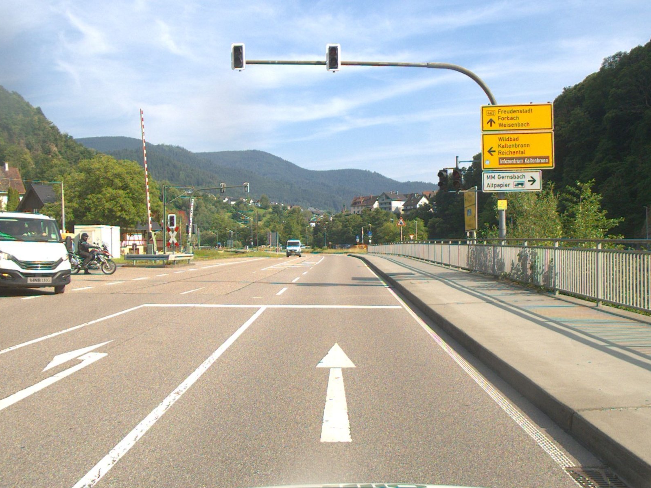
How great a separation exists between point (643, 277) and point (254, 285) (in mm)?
14549

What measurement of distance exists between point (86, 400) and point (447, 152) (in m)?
15.9

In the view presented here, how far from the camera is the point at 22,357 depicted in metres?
8.71

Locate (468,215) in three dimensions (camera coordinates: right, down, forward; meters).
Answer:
(5.43, -1.03, 24.80)

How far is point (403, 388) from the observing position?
697 cm

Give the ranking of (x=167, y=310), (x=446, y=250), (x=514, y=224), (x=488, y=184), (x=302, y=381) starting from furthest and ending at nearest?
(x=446, y=250) > (x=514, y=224) > (x=488, y=184) > (x=167, y=310) > (x=302, y=381)

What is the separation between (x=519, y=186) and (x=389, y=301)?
21.4 feet

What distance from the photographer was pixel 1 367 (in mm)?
8130

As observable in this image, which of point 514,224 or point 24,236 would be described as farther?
point 514,224

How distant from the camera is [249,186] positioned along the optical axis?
5622 centimetres

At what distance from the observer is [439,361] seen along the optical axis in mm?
8575

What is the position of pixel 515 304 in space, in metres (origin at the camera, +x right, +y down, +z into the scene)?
(3.84, 1.16, 13.20)

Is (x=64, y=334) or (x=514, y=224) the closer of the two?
(x=64, y=334)

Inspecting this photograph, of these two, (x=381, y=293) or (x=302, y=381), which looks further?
(x=381, y=293)

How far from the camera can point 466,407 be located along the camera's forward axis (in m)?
6.16

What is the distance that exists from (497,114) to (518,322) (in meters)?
11.0

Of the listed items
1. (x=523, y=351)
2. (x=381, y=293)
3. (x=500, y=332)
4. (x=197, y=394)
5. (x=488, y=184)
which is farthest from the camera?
(x=488, y=184)

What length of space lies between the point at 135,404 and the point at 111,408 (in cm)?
25

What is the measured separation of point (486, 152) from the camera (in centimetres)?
2019

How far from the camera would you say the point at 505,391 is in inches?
265

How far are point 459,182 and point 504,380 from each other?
13.4 metres

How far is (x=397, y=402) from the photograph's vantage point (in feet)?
20.7

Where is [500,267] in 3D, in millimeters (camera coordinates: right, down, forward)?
(5328, 697, 19935)
